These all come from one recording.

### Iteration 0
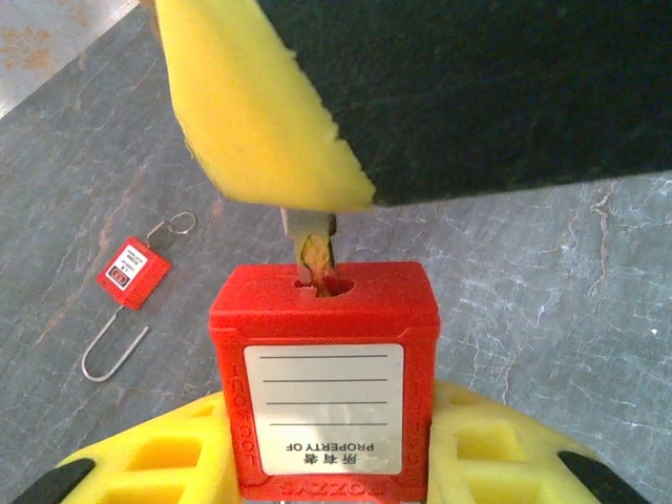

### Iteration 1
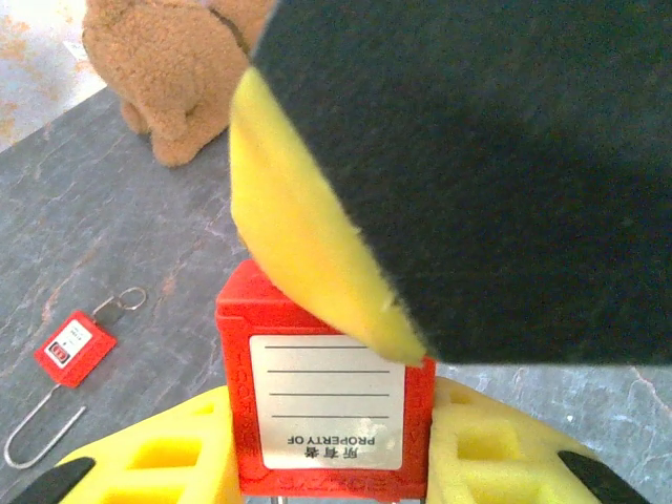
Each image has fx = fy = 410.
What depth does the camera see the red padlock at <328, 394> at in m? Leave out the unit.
0.071
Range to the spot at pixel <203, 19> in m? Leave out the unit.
0.384
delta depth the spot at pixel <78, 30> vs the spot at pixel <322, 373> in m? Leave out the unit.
0.426
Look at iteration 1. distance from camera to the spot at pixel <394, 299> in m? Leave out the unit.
0.040
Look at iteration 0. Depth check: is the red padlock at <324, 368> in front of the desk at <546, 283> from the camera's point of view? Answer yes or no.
Yes.
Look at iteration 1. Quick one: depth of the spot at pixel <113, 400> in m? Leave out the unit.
0.302
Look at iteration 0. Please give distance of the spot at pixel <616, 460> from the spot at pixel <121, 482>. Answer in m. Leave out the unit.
0.241
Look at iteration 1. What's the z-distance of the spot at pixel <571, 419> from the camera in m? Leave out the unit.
0.245
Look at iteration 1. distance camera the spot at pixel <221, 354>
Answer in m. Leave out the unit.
0.307
